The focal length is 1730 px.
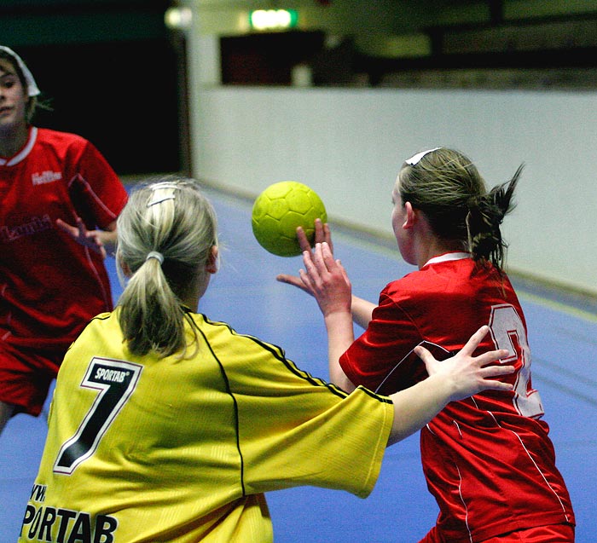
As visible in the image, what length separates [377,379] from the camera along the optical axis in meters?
4.33

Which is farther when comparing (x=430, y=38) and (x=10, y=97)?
(x=430, y=38)

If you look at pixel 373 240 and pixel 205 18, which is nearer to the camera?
pixel 373 240

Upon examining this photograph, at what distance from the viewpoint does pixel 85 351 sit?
11.9 ft

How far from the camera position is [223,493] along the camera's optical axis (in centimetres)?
349

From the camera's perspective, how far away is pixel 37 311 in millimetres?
6555

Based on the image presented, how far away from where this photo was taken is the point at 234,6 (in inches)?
1142

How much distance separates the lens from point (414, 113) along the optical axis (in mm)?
17609

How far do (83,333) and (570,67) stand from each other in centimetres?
1736

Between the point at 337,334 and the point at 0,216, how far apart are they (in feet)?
7.28

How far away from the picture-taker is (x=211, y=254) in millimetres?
3828

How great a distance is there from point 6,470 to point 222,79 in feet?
72.3

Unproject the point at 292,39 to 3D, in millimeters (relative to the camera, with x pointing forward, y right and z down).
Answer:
(29047, -93, -3891)

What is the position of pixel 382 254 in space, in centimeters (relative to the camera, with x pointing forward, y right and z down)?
(1727, 84, -17)

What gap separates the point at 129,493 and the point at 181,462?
12 cm

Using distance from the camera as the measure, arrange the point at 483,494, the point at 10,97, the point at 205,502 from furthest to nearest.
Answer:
1. the point at 10,97
2. the point at 483,494
3. the point at 205,502

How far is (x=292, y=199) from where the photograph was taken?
554cm

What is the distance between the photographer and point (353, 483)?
3.66 metres

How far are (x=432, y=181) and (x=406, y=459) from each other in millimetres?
3718

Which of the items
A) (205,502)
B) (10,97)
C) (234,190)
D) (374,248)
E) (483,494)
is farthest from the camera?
(234,190)

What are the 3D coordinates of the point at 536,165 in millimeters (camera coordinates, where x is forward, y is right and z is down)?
(14234, 1952, -869)

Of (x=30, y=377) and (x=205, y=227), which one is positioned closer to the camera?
(x=205, y=227)

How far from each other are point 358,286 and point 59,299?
7.95 meters
